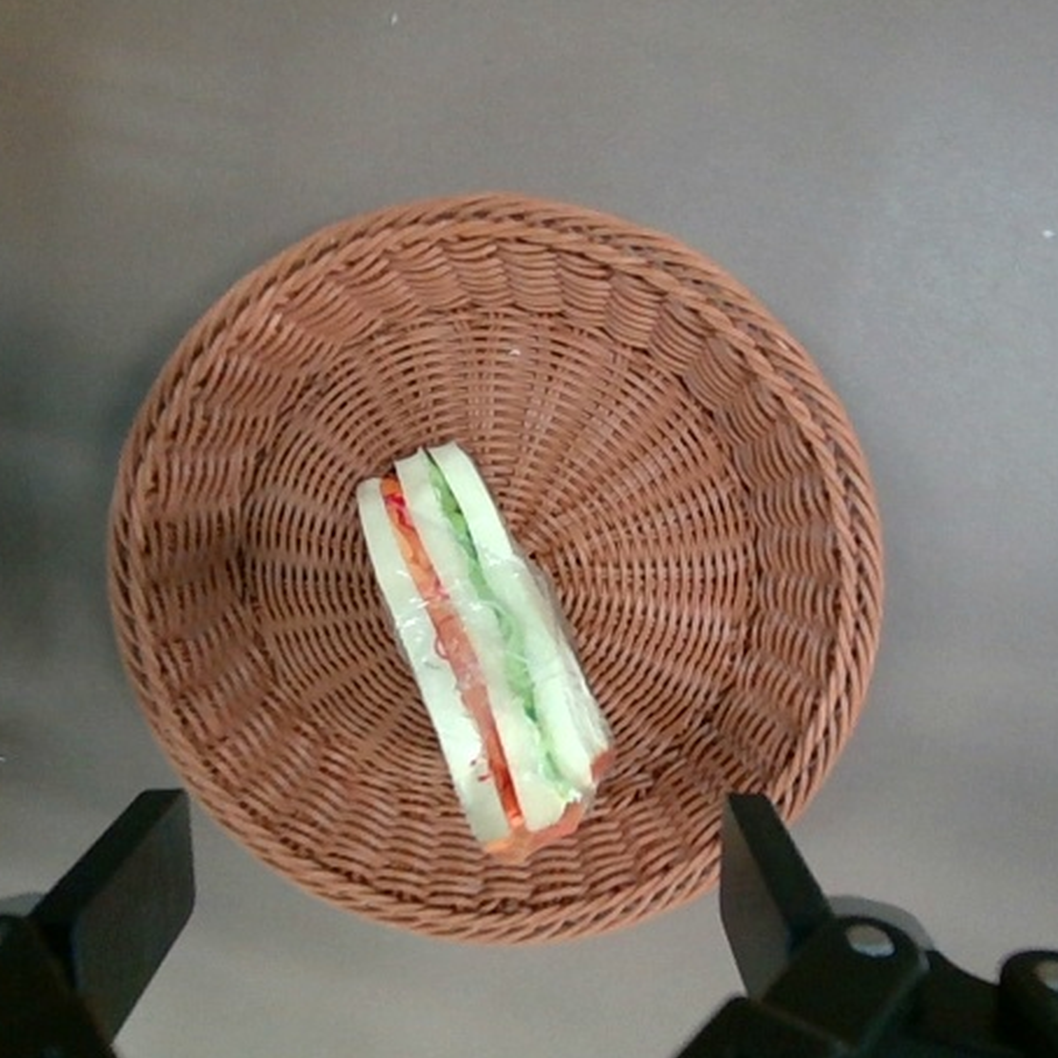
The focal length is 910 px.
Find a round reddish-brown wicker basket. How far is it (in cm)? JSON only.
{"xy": [245, 411], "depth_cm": 35.9}
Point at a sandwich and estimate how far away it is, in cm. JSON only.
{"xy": [481, 656], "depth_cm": 30.1}
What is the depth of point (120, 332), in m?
0.381
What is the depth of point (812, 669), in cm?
34.2
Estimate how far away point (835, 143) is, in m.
0.346
